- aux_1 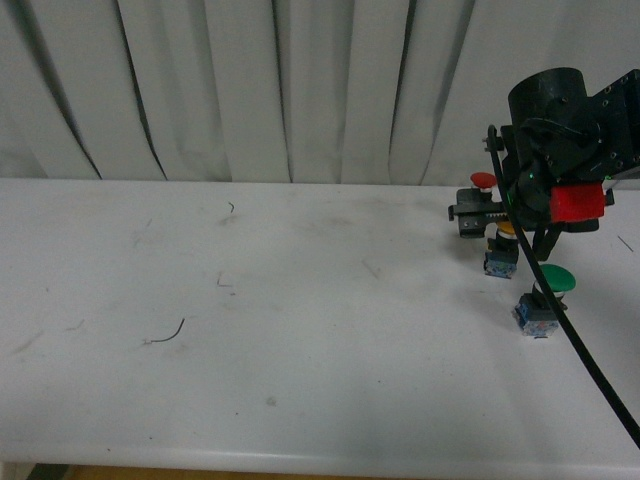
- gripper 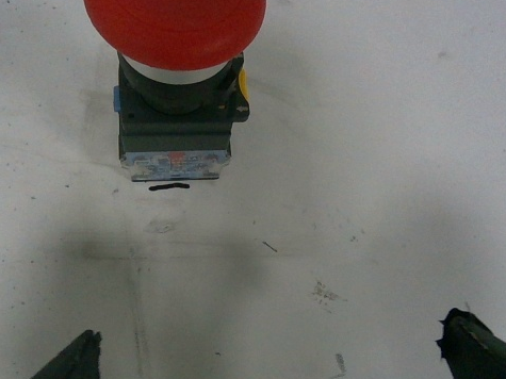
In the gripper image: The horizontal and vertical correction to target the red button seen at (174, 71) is 1.8 centimetres left and 5.4 centimetres up.
